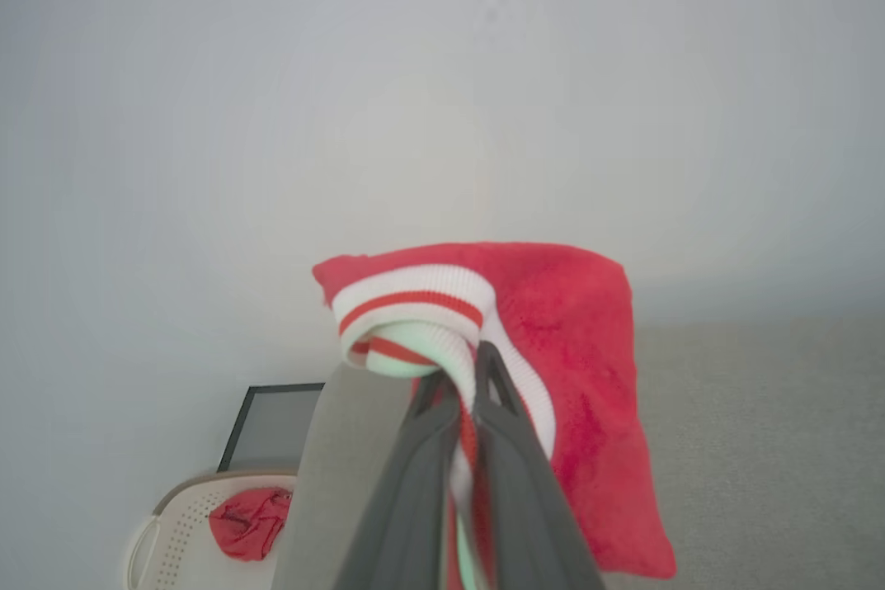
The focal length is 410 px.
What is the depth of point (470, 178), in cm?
51.7
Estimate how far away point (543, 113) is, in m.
0.46
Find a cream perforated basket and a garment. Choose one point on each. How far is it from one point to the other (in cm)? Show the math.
Cream perforated basket: at (178, 564), depth: about 65.3 cm
Garment: at (247, 518), depth: about 65.3 cm
Difference across the image: about 14.9 cm
Depth difference = 65.3 - 65.3 = 0.0 cm
Straight-line distance = sqrt(difference across the image^2 + depth difference^2) = sqrt(14.9^2 + 0.0^2) = 14.9 cm
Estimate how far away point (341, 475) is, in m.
0.45
